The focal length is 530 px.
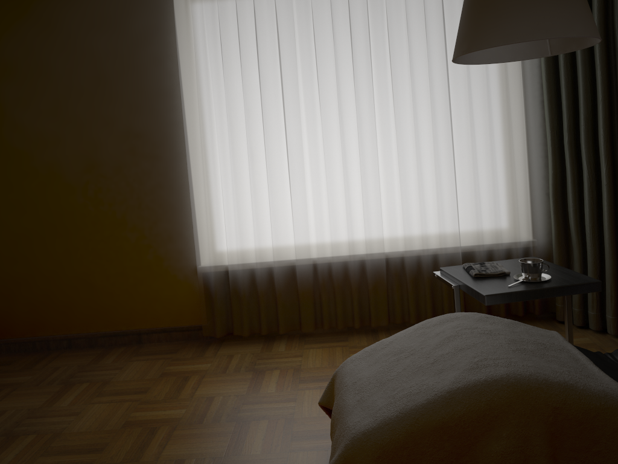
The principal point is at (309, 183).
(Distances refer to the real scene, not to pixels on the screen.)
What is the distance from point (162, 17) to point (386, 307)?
225 cm

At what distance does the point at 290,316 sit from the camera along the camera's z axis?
3311 mm

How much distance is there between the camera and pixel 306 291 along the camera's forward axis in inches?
128

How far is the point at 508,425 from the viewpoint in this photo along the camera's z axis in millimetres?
1391

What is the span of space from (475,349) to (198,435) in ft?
4.22

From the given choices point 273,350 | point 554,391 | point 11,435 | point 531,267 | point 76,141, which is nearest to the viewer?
point 554,391

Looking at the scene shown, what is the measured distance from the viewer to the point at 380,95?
10.4 feet

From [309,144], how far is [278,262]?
0.75m

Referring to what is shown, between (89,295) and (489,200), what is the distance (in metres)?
2.59

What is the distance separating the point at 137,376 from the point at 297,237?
3.86 feet

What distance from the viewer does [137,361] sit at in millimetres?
3144

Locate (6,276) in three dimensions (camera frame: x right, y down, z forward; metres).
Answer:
(-1.96, 0.60, 3.45)

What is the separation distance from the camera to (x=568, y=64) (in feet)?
9.60

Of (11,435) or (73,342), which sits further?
(73,342)

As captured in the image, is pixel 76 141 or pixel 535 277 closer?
pixel 535 277

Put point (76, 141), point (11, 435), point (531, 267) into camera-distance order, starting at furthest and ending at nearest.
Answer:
point (76, 141) > point (11, 435) > point (531, 267)

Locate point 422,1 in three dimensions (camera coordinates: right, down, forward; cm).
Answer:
(67, -107, 314)

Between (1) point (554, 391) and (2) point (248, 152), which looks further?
(2) point (248, 152)

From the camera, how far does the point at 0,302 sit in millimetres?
3468

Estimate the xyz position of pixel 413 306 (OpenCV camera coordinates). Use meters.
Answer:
(0.64, 0.74, 3.24)

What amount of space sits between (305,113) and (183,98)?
0.74 metres

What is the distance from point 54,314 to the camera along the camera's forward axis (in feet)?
11.3

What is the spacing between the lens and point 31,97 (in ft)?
11.0
